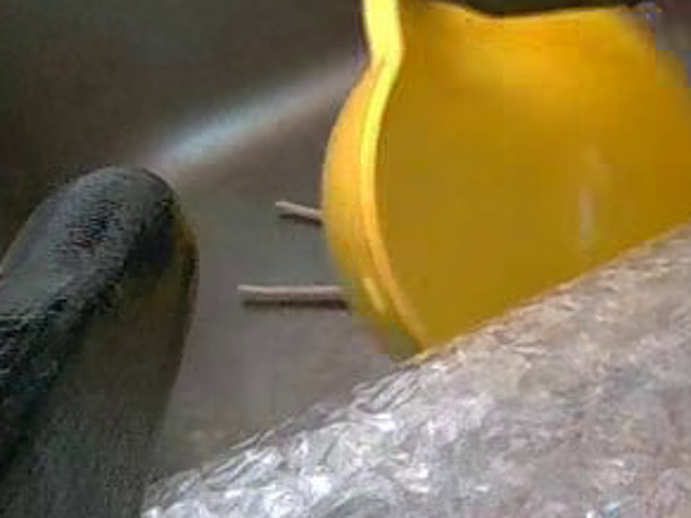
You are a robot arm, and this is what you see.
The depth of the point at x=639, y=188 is 27.0cm.
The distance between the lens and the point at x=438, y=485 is 12.8cm.
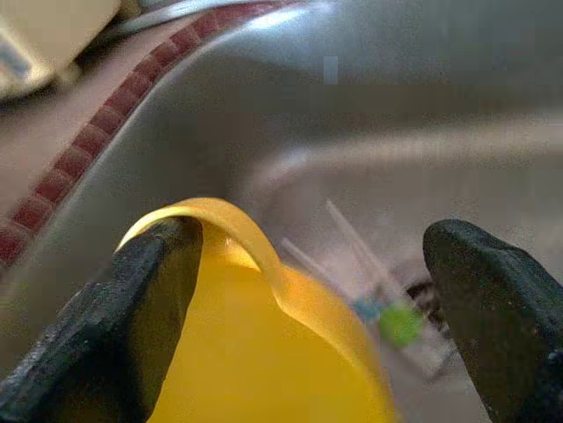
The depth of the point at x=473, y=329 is 7.6cm.
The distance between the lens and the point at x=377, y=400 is 9.1cm.
